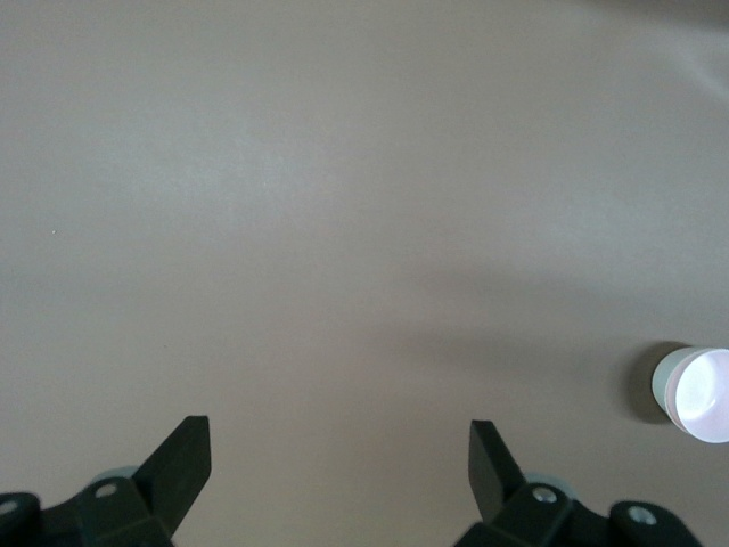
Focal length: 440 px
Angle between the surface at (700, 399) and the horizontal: 10°
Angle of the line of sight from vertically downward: 6°
